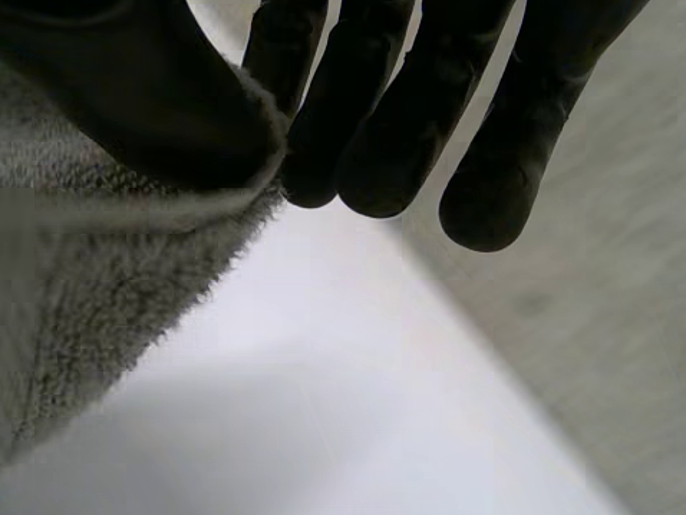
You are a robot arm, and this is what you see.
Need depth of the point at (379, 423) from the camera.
around 43.6 cm
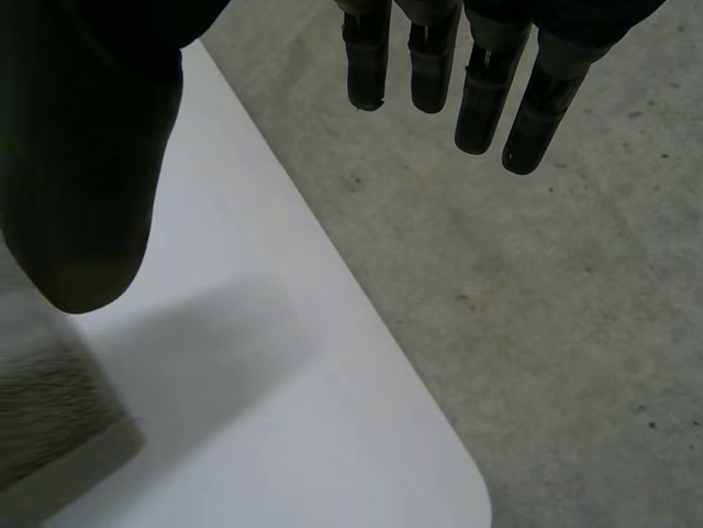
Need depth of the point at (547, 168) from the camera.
around 48.1 cm
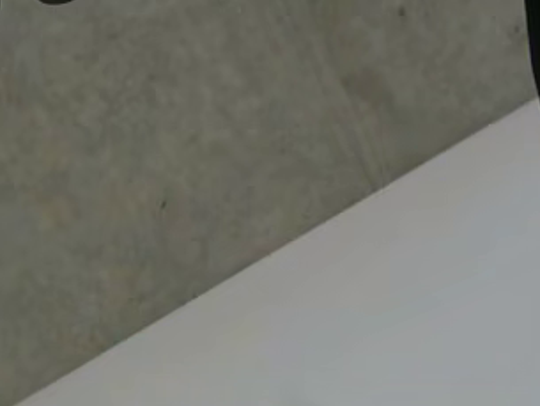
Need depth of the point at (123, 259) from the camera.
around 68.7 cm
